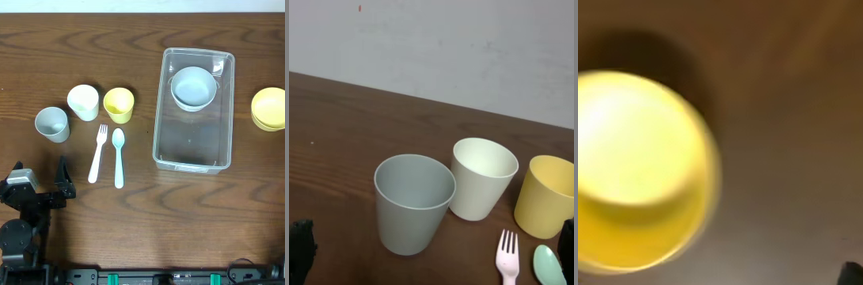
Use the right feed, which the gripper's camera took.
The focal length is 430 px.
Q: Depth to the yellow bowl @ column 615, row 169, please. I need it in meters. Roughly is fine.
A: Relative to the camera, the yellow bowl @ column 615, row 169 sits at a depth of 0.29 meters.
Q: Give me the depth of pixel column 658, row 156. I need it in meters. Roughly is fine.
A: Pixel column 658, row 156 sits 0.28 meters from the camera.
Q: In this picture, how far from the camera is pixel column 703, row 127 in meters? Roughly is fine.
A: Along the camera's viewing axis, pixel column 703, row 127 is 0.28 meters out.
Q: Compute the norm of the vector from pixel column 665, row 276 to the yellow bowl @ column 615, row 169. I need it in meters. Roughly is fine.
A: Measured in 3D, the distance from pixel column 665, row 276 to the yellow bowl @ column 615, row 169 is 0.08 meters.
